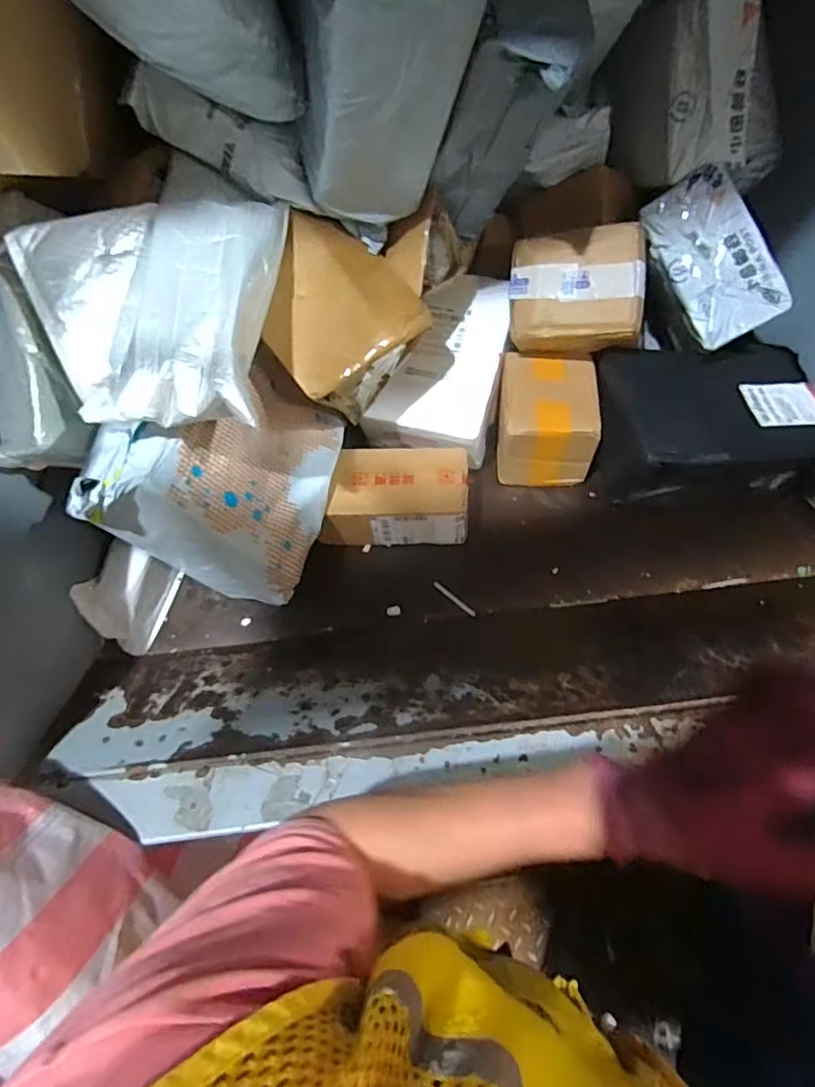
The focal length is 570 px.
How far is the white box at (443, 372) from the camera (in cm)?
83.8
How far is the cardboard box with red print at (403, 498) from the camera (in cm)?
78.7
